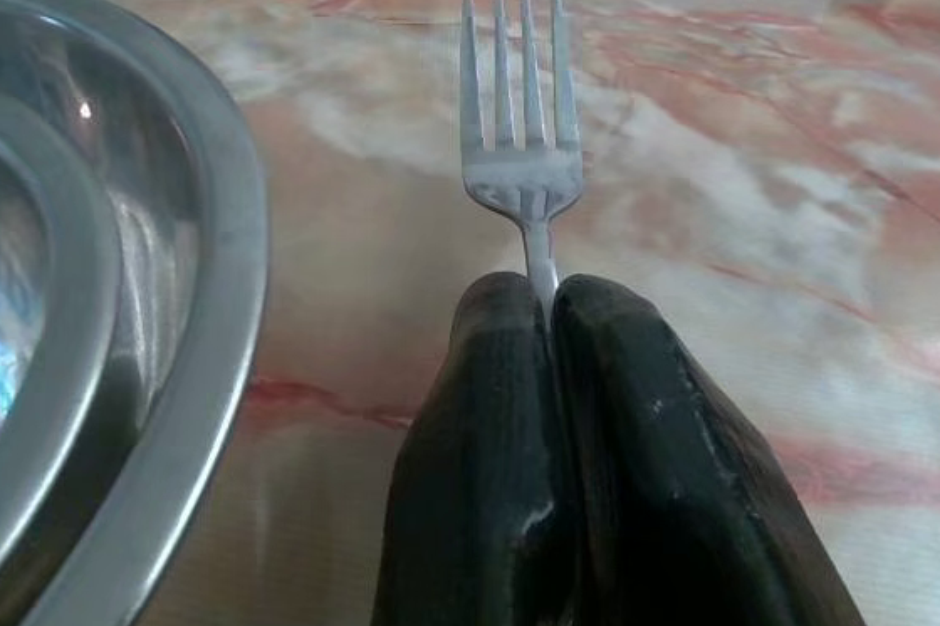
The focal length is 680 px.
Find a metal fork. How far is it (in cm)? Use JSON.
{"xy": [532, 182], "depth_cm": 13.3}
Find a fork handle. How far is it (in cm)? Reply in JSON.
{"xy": [536, 232], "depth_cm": 12.5}
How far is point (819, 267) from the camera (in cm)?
14.7
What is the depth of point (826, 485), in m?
0.111
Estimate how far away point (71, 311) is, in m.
0.084
